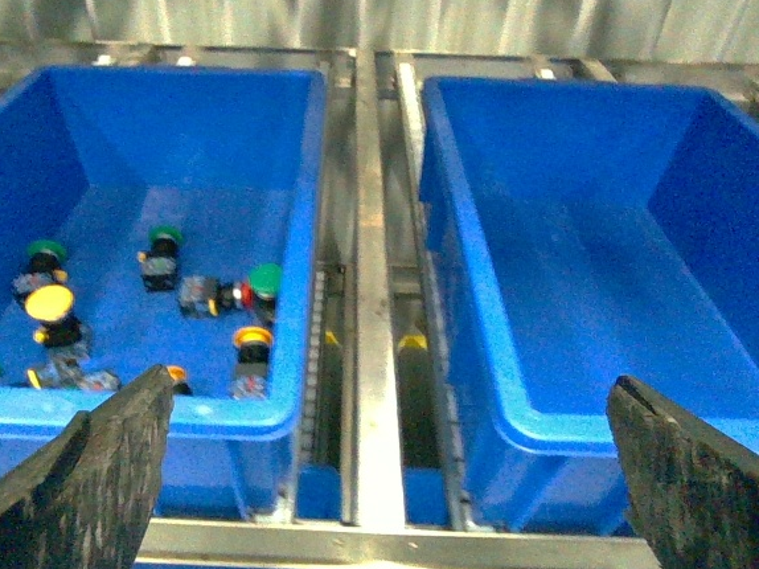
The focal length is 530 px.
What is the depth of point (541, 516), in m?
0.393
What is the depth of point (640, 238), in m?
0.701
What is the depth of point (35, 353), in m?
0.519
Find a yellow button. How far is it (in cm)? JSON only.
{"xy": [49, 305], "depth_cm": 49.6}
